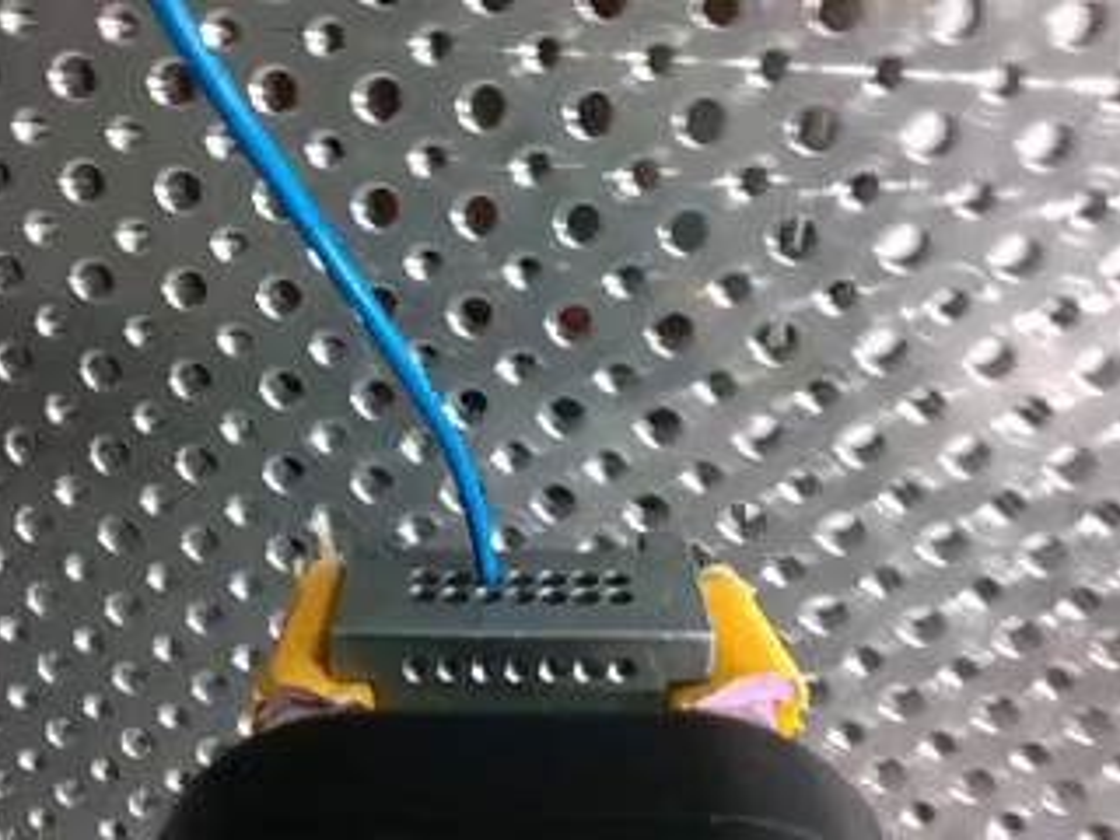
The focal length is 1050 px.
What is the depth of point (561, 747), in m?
0.082
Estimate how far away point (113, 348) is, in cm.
22.6
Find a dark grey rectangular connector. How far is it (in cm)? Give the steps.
Pixel: (586, 635)
Edge pixels: (333, 628), (708, 623)
Size in the image = √((708 - 333)² + (628 - 623)²) = 375 px
Real size ≈ 4.0 cm
Distance from the camera = focal length × real size / size in the image = 1050 × 4.0 / 375 = 11.2 cm
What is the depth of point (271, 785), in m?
0.080
